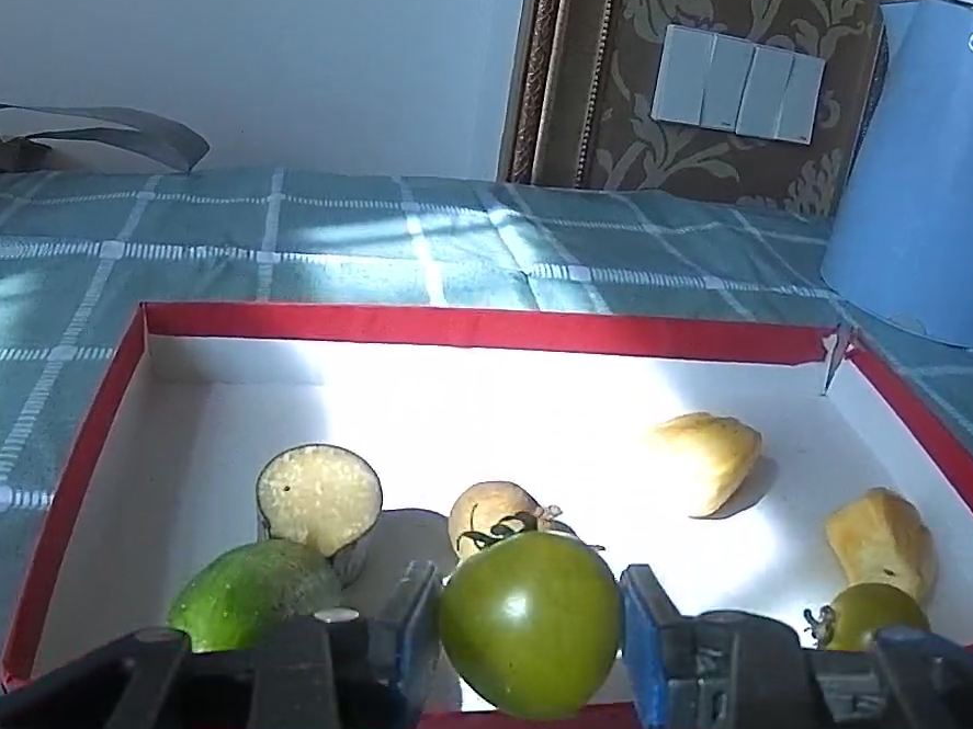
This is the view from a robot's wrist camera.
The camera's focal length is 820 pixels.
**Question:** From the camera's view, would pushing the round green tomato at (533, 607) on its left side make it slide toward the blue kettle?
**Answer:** Yes.

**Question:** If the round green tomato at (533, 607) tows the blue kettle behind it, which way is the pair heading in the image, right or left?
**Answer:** Left.

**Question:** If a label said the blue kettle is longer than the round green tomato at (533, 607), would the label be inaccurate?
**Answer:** No.

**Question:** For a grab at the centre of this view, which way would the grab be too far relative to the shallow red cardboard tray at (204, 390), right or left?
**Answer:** Right.

